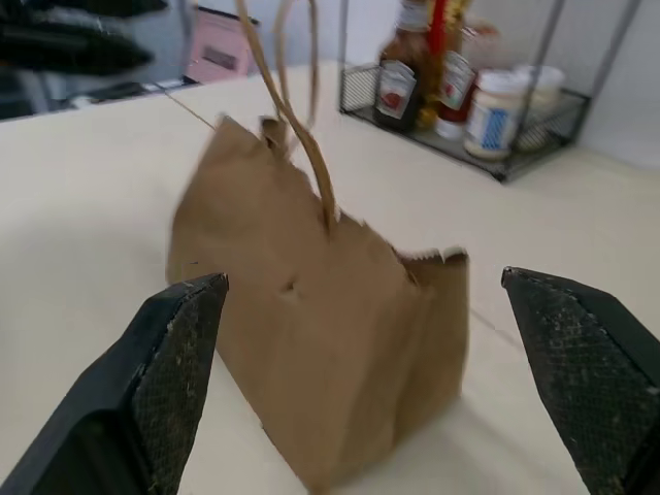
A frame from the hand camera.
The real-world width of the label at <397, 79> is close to 1.8 inches.
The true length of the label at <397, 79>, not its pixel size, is 2.7 inches.
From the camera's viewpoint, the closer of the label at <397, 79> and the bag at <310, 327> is the bag.
